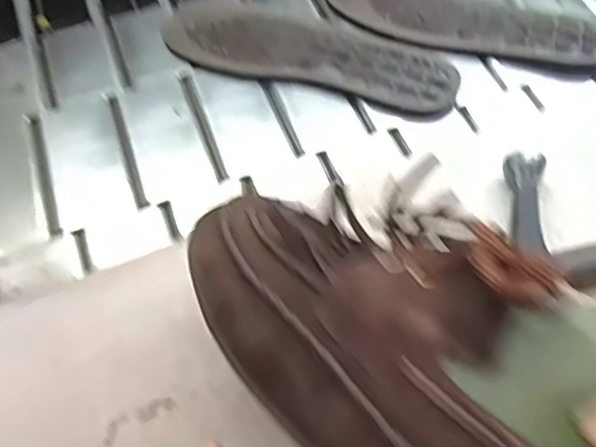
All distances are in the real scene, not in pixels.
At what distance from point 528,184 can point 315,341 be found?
0.221 metres

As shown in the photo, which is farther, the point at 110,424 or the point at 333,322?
the point at 110,424

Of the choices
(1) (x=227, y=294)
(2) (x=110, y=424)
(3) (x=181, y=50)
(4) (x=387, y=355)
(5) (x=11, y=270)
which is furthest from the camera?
(3) (x=181, y=50)

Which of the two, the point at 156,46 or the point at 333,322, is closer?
the point at 333,322

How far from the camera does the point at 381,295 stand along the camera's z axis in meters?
0.226

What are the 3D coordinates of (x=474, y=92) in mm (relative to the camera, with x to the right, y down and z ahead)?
(153, -113, 527)

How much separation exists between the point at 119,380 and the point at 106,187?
0.639 feet

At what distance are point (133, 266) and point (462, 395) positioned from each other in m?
0.249

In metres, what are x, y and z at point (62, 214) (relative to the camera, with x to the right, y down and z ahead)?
(-0.176, -0.006, 0.487)

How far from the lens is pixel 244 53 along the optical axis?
0.559m

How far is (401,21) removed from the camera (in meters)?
0.574

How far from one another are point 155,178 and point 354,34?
0.226 meters

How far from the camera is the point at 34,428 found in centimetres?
33.4

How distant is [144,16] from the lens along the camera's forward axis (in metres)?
0.609

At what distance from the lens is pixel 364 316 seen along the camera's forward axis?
0.223 m

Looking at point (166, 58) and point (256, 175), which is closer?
point (256, 175)

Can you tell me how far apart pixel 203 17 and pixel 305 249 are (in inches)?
15.72

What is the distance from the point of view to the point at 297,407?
0.718 feet

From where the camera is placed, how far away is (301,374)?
220 millimetres

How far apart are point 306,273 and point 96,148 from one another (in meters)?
0.330

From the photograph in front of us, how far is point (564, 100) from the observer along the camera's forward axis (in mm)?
519

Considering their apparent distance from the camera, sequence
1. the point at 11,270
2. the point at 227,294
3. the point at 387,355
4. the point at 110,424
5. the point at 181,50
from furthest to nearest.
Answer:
1. the point at 181,50
2. the point at 11,270
3. the point at 110,424
4. the point at 227,294
5. the point at 387,355

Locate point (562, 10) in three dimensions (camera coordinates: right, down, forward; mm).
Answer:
(255, -205, 581)
